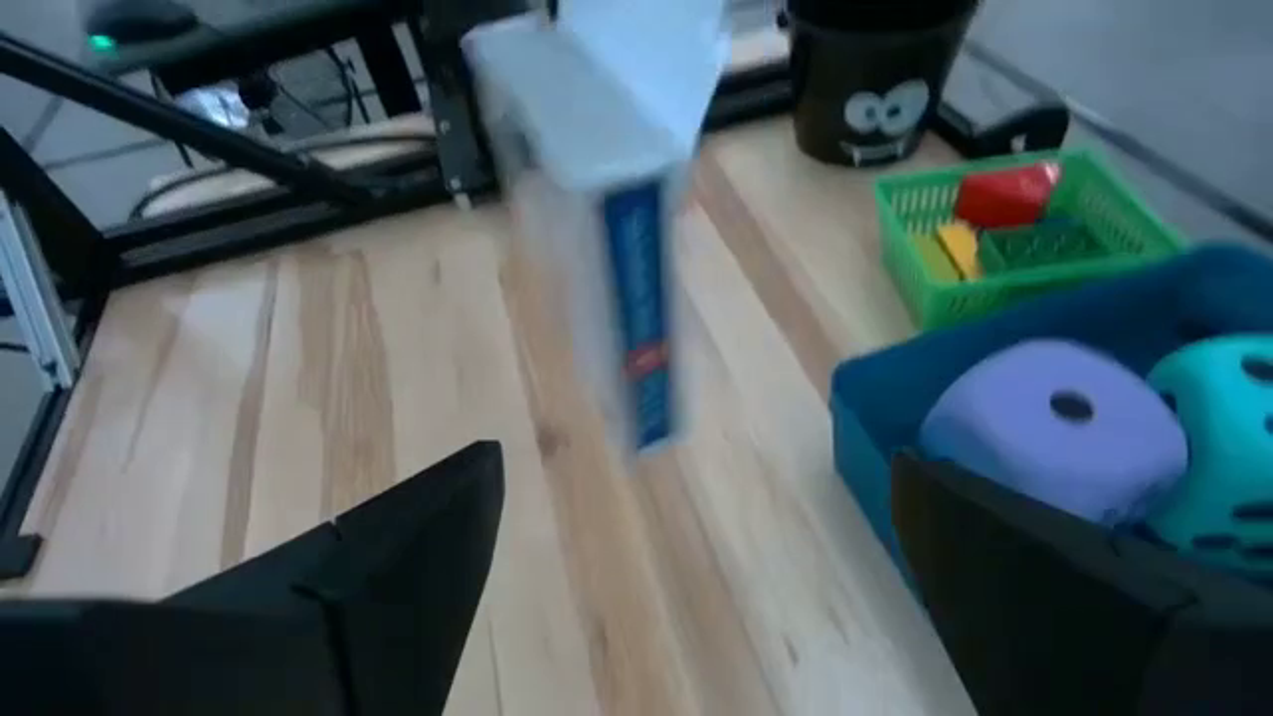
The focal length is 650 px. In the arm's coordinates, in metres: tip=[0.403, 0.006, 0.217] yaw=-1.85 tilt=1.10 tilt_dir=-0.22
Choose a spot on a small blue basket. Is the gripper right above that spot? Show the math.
Small blue basket: at (1190, 299)
Where the gripper would land: below the image
Gap right in the image ≈ 0.288 m
Gap up in the image ≈ 0.215 m
Image right, in the arm's axes = (cos(yaw), sin(yaw)) = (cos(-1.85), sin(-1.85)) = (-0.276, -0.961)
Image up, in the arm's axes = (-sin(yaw), cos(yaw)) = (0.961, -0.276)
Move = gap right × image right + gap up × image up = 0.288 × (-0.276, -0.961) + 0.215 × (0.961, -0.276) = (0.127, -0.336) m
New position = tip + move = (0.403, 0.006) + (0.127, -0.336) = (0.530, -0.330) m
Distance to move = √(0.127² + (-0.336)²) = 0.359 m
Lined up (within 0.02 m)? 0.359 ≥ 0.02, so no
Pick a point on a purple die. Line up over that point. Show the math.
Purple die: at (1049, 418)
Where the gripper would land: below the image
Gap right in the image ≈ 0.151 m
Gap up in the image ≈ 0.108 m
Image right, in the arm's axes = (cos(yaw), sin(yaw)) = (cos(-1.85), sin(-1.85)) = (-0.276, -0.961)
Image up, in the arm's axes = (-sin(yaw), cos(yaw)) = (0.961, -0.276)
Move = gap right × image right + gap up × image up = 0.151 × (-0.276, -0.961) + 0.108 × (0.961, -0.276) = (0.062, -0.175) m
New position = tip + move = (0.403, 0.006) + (0.062, -0.175) = (0.465, -0.169) m
Distance to move = √(0.062² + (-0.175)²) = 0.186 m
Lined up before the move (within 0.02 m)? 0.186 ≥ 0.02, so no
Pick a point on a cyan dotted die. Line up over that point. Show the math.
Cyan dotted die: at (1214, 378)
Where the gripper would land: below the image
Gap right in the image ≈ 0.228 m
Gap up in the image ≈ 0.125 m
Image right, in the arm's axes = (cos(yaw), sin(yaw)) = (cos(-1.85), sin(-1.85)) = (-0.276, -0.961)
Image up, in the arm's axes = (-sin(yaw), cos(yaw)) = (0.961, -0.276)
Move = gap right × image right + gap up × image up = 0.228 × (-0.276, -0.961) + 0.125 × (0.961, -0.276) = (0.057, -0.254) m
New position = tip + move = (0.403, 0.006) + (0.057, -0.254) = (0.460, -0.248) m
Distance to move = √(0.057² + (-0.254)²) = 0.260 m
Lined up before the move (within 0.02 m)? 0.260 ≥ 0.02, so no
